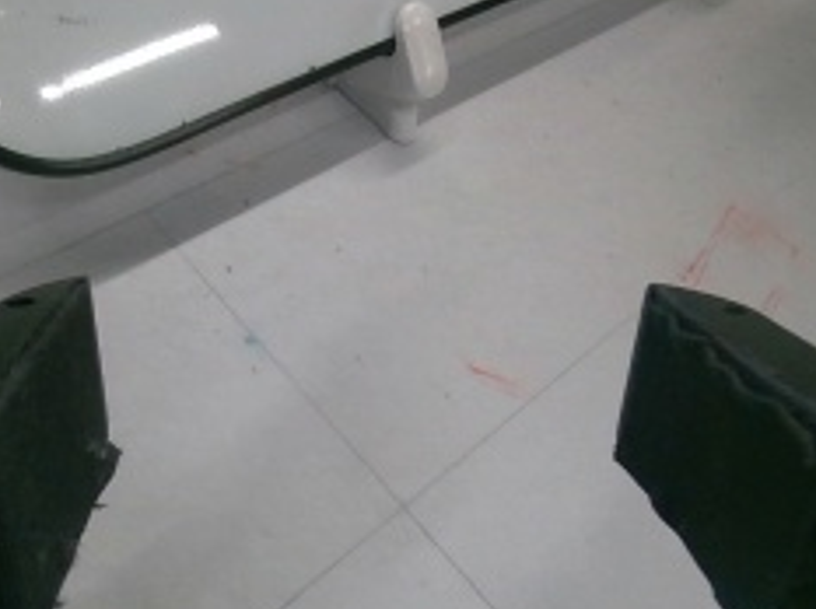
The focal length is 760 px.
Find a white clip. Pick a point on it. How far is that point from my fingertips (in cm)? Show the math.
Where the fingertips would meet: pixel (352, 370), depth ≈ 10.8 cm
White clip: pixel (386, 85), depth ≈ 20.1 cm
Ahead = object depth − fingertip depth = 20.1 − 10.8 = 9.3 cm
Right of the fingertips ≈ 1.3 cm
Down from the fingertips ≈ -7.9 cm
Total distance = √(ahead² + right² + down²) = √(9.3² + 1.3² + (-7.9)²) = 12.3 cm
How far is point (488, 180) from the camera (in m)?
0.214
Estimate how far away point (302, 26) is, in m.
0.173
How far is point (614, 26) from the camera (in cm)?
26.7
